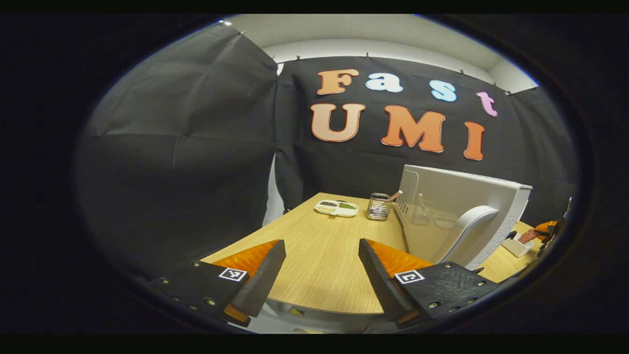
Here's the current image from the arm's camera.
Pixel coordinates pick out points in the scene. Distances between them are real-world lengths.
The estimated distance from the point at <189, 192> to the point at <387, 242> is 80.5 centimeters.
The estimated distance from the point at <382, 101> to the point at <233, 123> is 84.5 centimeters.
The estimated distance from the point at <270, 101> to the point at <280, 182> is 65.7 centimeters.
From the lens, the point at <270, 101> is about 103.8 centimeters away.
The picture puts the point at <382, 101> at a depth of 82.1 centimeters.
The point at <233, 123> appears at a camera distance of 78.8 centimeters.
The depth of the point at <280, 182> is 113.7 centimeters.
The camera sees the point at <189, 192> at a depth of 59.7 centimeters.
